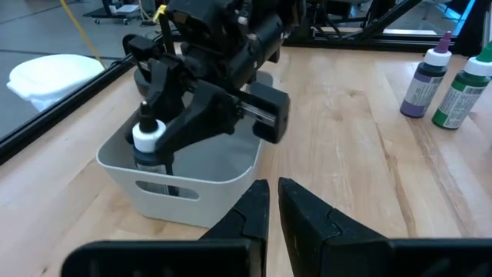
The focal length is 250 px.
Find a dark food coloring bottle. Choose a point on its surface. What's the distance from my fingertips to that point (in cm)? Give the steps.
Where the fingertips would meet: at (271, 185), depth ≈ 11.0 cm
Dark food coloring bottle: at (431, 70), depth ≈ 33.1 cm
Ahead = object depth − fingertip depth = 33.1 − 11.0 = 22.1 cm
Right of the fingertips ≈ 23.7 cm
Down from the fingertips ≈ -11.5 cm
Total distance = √(ahead² + right² + down²) = √(22.1² + 23.7² + (-11.5)²) = 34.4 cm
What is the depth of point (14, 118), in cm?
190.2
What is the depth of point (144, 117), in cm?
20.3
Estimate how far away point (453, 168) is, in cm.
29.7
